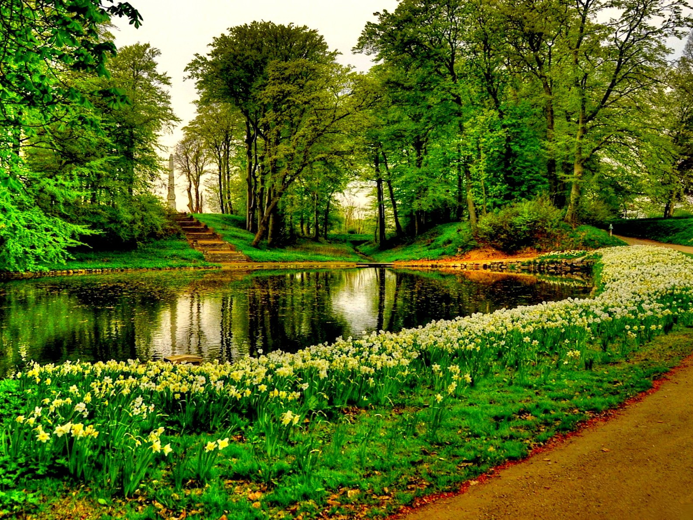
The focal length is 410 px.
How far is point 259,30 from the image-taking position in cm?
3119

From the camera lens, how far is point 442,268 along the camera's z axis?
86.7ft

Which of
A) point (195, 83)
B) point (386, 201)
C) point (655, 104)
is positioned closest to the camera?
point (655, 104)

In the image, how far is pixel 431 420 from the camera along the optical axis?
14.9ft

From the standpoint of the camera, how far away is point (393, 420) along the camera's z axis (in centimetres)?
483

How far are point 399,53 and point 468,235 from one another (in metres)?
14.6

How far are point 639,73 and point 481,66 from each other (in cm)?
964

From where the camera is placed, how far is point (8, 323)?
1055 cm

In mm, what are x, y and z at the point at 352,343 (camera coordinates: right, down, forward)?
(112, 1626, 7939)

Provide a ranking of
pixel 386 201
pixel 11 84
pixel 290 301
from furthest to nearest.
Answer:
pixel 386 201 → pixel 290 301 → pixel 11 84

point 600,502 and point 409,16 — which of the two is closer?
point 600,502

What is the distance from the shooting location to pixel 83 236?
1095 inches

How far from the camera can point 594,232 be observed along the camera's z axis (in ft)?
85.5

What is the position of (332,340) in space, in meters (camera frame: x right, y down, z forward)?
(-0.34, 1.91, 9.67)

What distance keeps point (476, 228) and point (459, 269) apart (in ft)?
15.1

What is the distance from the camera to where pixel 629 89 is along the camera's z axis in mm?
25253

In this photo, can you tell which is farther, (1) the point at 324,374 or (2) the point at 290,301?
(2) the point at 290,301

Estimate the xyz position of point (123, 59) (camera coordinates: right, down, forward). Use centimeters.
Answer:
(-1659, -1491, 3004)

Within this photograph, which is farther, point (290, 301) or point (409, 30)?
point (409, 30)

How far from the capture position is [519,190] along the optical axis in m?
31.3

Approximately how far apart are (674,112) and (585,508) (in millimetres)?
47509

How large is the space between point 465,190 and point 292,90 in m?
16.0

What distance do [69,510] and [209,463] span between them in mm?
1001
